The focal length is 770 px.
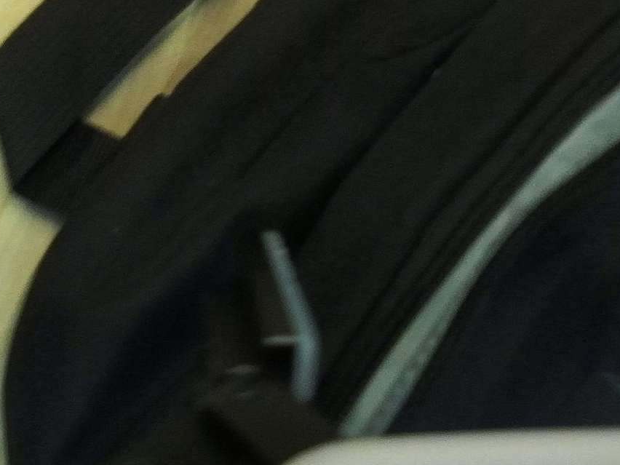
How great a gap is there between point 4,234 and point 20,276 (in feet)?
0.05

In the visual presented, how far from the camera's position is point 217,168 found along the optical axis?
19.7cm

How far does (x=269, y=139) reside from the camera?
19.7cm

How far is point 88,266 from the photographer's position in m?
0.19

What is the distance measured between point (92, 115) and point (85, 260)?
0.04 meters

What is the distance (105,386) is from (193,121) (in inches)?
2.85

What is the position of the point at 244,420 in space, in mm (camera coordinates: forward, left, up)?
(102, 9, -25)

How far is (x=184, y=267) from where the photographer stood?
0.616 ft

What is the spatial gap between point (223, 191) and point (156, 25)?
46 millimetres

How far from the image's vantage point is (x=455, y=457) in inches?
3.25

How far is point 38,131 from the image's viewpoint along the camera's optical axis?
186 millimetres

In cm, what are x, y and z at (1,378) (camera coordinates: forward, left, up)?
(21.2, 9.0, -4.3)

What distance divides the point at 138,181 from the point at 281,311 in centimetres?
8.8

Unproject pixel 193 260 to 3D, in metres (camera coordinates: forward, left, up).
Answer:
(0.188, 0.029, -0.007)

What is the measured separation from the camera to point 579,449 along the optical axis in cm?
8.6

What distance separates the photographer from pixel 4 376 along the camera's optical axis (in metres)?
0.21

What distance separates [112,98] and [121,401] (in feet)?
0.27

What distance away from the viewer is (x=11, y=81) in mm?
182
